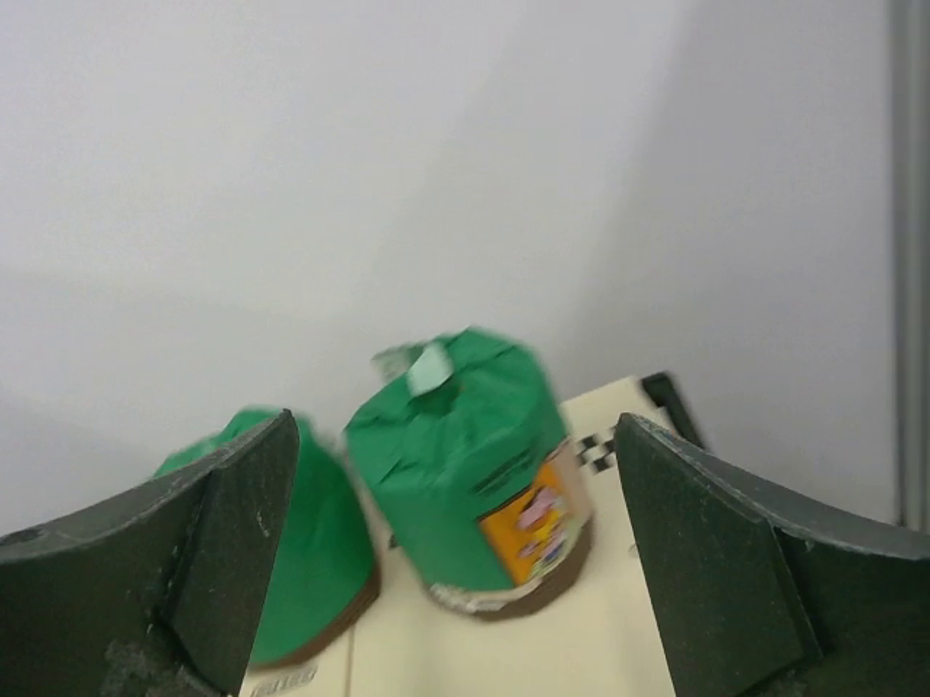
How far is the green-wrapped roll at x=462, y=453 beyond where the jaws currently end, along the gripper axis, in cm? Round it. around 5 cm
